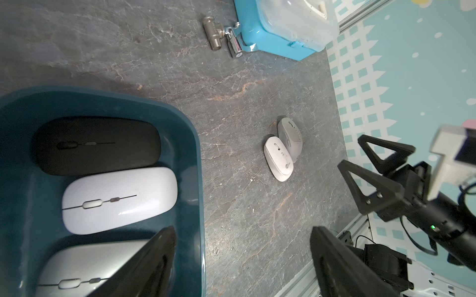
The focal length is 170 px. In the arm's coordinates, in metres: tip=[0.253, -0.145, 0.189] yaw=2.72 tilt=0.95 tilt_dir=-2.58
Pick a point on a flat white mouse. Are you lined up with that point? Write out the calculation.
Flat white mouse: at (118, 199)
Where the gripper would land if it went straight down: (165, 214)
Offset right in the image ≈ -0.053 m
Offset up in the image ≈ 0.018 m
Image right, in the arm's axes = (cos(yaw), sin(yaw)) = (cos(2.72), sin(2.72)) = (-0.912, 0.409)
Image up, in the arm's axes = (-sin(yaw), cos(yaw)) = (-0.409, -0.912)
Move = offset right * image right + offset up * image up = -0.053 * (-0.912, 0.409) + 0.018 * (-0.409, -0.912) = (0.041, -0.038) m
Target = tip + move = (0.253, -0.145) + (0.041, -0.038) = (0.294, -0.183) m
Length of the move = sqrt(0.041^2 + (-0.038)^2) = 0.056 m
Lined up (within 0.02 m)? 0.056 >= 0.02, so no
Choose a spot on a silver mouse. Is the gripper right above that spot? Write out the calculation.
Silver mouse: at (85, 269)
Where the gripper would land if it went straight down: (165, 214)
Offset right in the image ≈ -0.070 m
Offset up in the image ≈ -0.042 m
Image right, in the arm's axes = (cos(yaw), sin(yaw)) = (cos(2.72), sin(2.72)) = (-0.912, 0.409)
Image up, in the arm's axes = (-sin(yaw), cos(yaw)) = (-0.409, -0.912)
Move = offset right * image right + offset up * image up = -0.070 * (-0.912, 0.409) + (-0.042) * (-0.409, -0.912) = (0.081, 0.010) m
Target = tip + move = (0.253, -0.145) + (0.081, 0.010) = (0.334, -0.135) m
Length of the move = sqrt(0.081^2 + 0.010^2) = 0.082 m
Lined up (within 0.02 m)? 0.082 >= 0.02, so no
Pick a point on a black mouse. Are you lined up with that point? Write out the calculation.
Black mouse: at (95, 145)
Where the gripper would land if it went straight down: (165, 214)
Offset right in the image ≈ -0.082 m
Offset up in the image ≈ 0.072 m
Image right, in the arm's axes = (cos(yaw), sin(yaw)) = (cos(2.72), sin(2.72)) = (-0.912, 0.409)
Image up, in the arm's axes = (-sin(yaw), cos(yaw)) = (-0.409, -0.912)
Move = offset right * image right + offset up * image up = -0.082 * (-0.912, 0.409) + 0.072 * (-0.409, -0.912) = (0.045, -0.099) m
Target = tip + move = (0.253, -0.145) + (0.045, -0.099) = (0.298, -0.244) m
Length of the move = sqrt(0.045^2 + (-0.099)^2) = 0.109 m
Lined up (within 0.02 m)? 0.109 >= 0.02, so no
